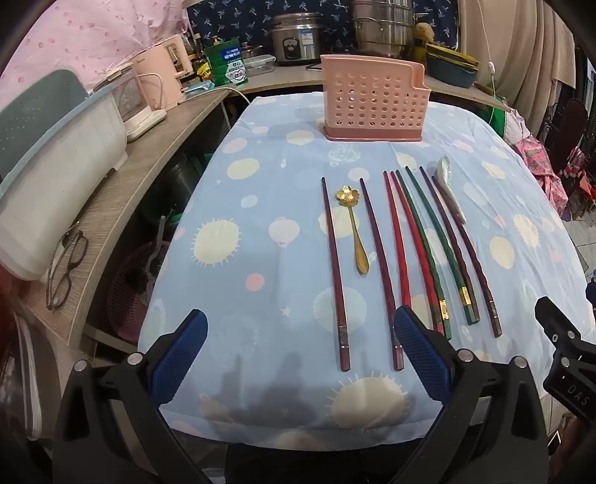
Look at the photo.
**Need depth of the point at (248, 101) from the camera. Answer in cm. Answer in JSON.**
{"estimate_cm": 59.5}

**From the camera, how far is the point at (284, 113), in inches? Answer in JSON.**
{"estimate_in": 17.6}

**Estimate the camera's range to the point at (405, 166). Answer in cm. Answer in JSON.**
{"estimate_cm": 30.4}

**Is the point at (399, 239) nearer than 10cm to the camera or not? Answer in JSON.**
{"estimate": false}

